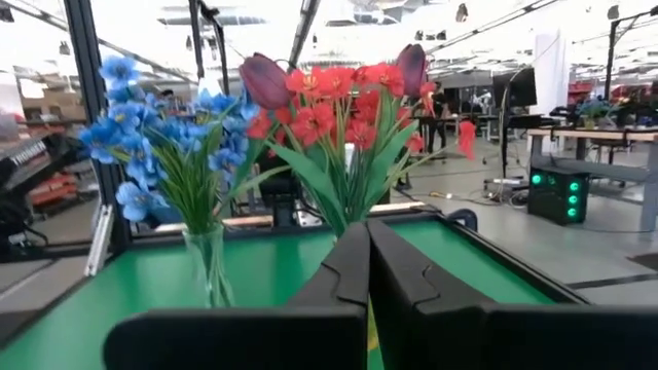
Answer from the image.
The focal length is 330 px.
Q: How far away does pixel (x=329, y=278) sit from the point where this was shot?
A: 0.067 m
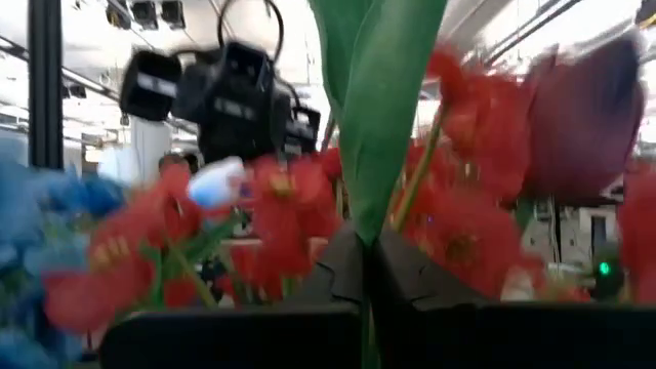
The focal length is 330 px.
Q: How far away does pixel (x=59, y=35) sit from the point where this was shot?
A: 0.531 m
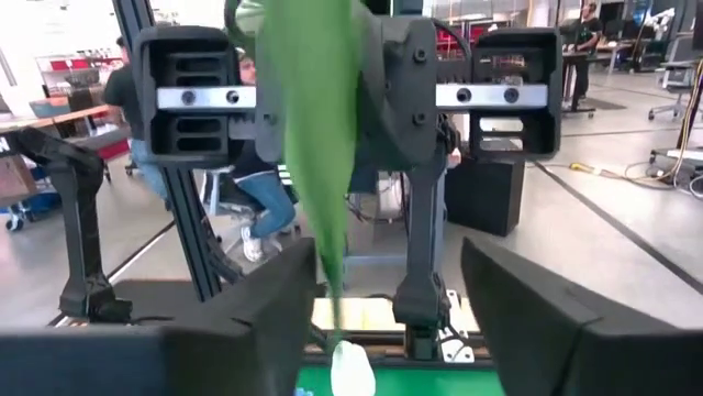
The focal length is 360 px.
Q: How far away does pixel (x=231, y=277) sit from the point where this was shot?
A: 0.570 m
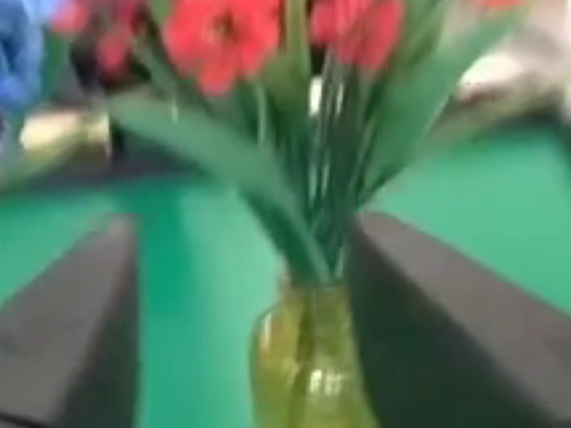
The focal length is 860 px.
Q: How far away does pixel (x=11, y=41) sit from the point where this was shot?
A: 0.309 m
